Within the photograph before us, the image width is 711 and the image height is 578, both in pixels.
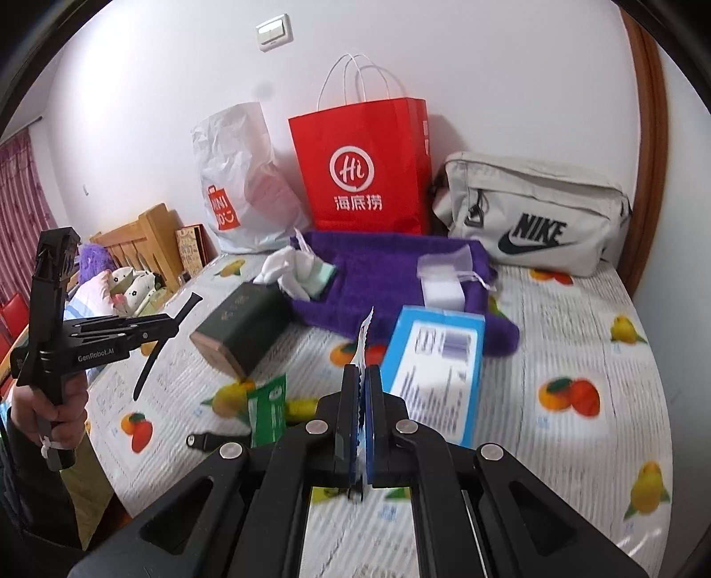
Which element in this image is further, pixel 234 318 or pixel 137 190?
pixel 137 190

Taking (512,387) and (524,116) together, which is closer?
(512,387)

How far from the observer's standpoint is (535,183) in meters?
0.338

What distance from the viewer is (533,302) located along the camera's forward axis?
0.342 meters

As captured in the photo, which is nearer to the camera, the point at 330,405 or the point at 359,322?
the point at 330,405

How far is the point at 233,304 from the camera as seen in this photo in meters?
0.334

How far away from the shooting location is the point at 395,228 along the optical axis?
0.480 meters

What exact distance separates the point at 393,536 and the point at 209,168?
0.628 m

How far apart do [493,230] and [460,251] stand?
6.8 cm

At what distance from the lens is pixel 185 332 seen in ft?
1.316

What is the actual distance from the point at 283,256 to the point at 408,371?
10.49 inches

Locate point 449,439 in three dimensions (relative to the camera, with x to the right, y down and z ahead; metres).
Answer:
(0.064, 0.099, 0.172)

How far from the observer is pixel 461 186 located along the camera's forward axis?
15.93 inches

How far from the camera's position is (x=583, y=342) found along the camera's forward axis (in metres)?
0.267

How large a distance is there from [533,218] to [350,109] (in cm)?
34.0

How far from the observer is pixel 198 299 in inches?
9.55

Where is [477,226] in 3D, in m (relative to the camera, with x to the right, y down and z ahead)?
(0.188, -0.120, 0.402)
